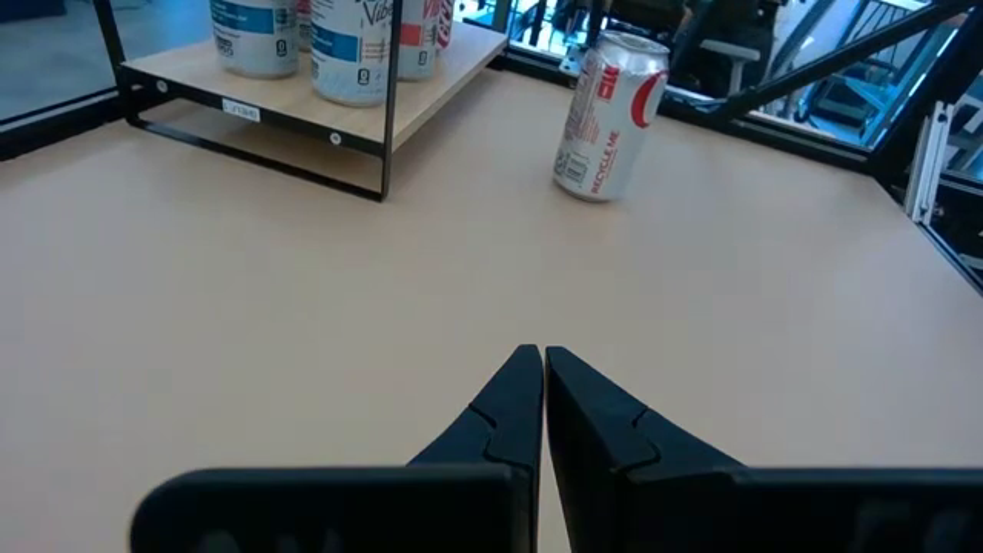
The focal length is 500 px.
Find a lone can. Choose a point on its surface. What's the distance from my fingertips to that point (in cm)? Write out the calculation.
Where the fingertips would meet: at (542, 368), depth ≈ 11.0 cm
Lone can: at (607, 117), depth ≈ 39.3 cm
Forward = object depth − fingertip depth = 39.3 − 11.0 = 28.3 cm
Right of the fingertips ≈ 7.8 cm
Down from the fingertips ≈ -14.9 cm
Straight-line distance = √(forward² + right² + down²) = √(28.3² + 7.8² + (-14.9)²) = 32.9 cm
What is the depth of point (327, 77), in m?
0.36
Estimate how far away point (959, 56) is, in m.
0.56
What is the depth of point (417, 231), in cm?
35.8
